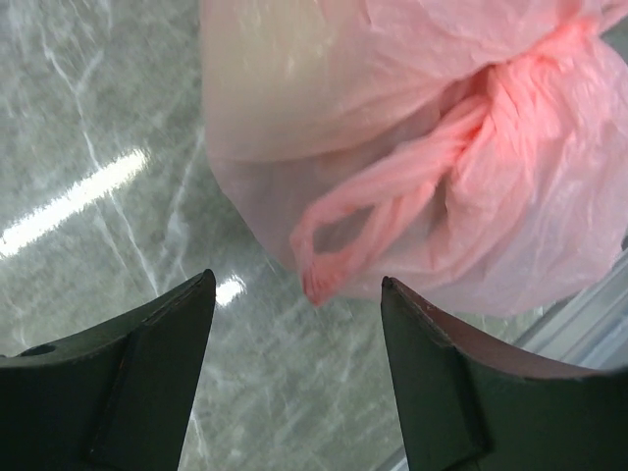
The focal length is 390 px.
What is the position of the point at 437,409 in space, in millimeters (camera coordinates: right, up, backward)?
(27, -38, -83)

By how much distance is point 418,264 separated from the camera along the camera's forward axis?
0.205 m

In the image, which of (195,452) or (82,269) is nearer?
(82,269)

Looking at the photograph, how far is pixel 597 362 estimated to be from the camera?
39.3 centimetres

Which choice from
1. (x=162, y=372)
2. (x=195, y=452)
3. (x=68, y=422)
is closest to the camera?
(x=68, y=422)

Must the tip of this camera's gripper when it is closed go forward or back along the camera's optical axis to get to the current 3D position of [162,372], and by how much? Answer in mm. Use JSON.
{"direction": "back", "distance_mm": 49}

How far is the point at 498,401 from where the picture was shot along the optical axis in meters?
0.056

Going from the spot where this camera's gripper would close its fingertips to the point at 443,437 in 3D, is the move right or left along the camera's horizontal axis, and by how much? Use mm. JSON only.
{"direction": "right", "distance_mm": 33}

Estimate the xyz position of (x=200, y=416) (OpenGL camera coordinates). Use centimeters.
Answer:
(-7.9, -12.6, -26.8)

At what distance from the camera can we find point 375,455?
323 mm

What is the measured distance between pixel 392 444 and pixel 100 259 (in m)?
0.274

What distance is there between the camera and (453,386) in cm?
7.4

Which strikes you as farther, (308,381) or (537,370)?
(308,381)

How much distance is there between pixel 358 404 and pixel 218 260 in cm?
16.5

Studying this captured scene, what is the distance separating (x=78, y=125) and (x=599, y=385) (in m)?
0.258

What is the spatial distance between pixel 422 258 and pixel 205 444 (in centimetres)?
20.4

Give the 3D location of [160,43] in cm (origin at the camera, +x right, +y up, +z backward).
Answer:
(-9.1, 11.6, -22.8)

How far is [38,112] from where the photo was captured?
21.3cm

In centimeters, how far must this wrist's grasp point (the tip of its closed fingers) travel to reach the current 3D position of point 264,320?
13.4

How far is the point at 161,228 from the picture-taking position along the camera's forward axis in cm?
24.3

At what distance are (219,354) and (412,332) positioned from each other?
194 mm

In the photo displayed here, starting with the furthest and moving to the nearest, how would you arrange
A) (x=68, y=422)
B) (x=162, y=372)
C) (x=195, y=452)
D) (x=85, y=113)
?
(x=195, y=452) > (x=85, y=113) > (x=162, y=372) > (x=68, y=422)

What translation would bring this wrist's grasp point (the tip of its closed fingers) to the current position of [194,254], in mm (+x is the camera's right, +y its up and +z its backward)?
(-71, 7, -102)

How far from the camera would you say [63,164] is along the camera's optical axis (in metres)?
0.220

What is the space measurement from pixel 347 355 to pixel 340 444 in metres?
0.076

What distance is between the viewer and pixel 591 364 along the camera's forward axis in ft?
1.283

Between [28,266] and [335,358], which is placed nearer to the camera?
[28,266]
